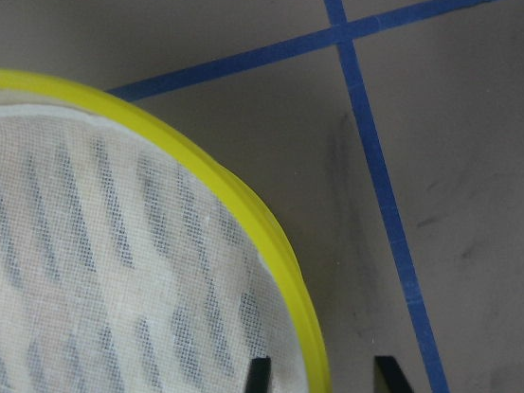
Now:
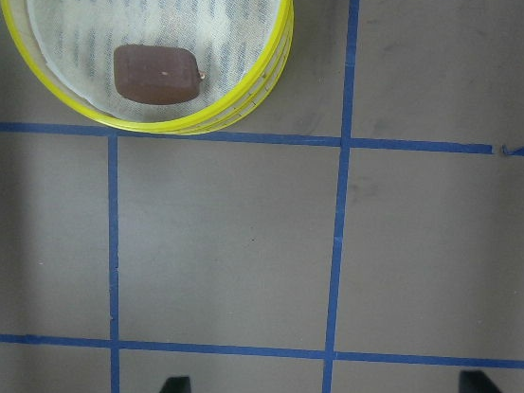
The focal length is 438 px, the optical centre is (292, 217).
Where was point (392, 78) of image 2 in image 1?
[491, 296]
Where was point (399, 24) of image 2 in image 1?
[470, 210]
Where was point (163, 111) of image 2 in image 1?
out of view
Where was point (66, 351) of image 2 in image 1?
out of view
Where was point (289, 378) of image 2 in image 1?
out of view
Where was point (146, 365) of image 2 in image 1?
out of view
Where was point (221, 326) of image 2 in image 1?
out of view
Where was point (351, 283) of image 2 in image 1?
out of view
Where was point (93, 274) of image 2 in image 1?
out of view
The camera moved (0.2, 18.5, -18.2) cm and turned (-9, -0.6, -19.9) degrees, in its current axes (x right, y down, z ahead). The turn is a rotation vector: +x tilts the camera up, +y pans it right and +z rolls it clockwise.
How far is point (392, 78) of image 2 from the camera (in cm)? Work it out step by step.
Same point in image 1: (491, 296)
Lens distortion: small
With the camera's turn undone = (491, 296) rotated by (9, 0.6, 19.9) degrees = (465, 290)
Shift in y = 290 - 78 = 212 px
Pixels from centre = 290 - 217 = 73 px
Depth = (focal length * move down - pixels from centre * move ahead) / shift = (438 * 18.5 - 73 * (-18.2)) / 212 = (8103 - (-1328.6)) / 212 = 9431.6 / 212 = 44.5 cm
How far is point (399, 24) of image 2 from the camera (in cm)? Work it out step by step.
Same point in image 1: (470, 210)
Lens distortion: small
With the camera's turn undone = (470, 210) rotated by (9, 0.6, 19.9) degrees = (480, 205)
Shift in y = 205 - 24 = 181 px
Pixels from centre = 205 - 217 = -12 px
Depth = (focal length * move down - pixels from centre * move ahead) / shift = (438 * 18.5 - (-12) * (-18.2)) / 181 = (8103 - 218.4) / 181 = 7884.6 / 181 = 43.6 cm
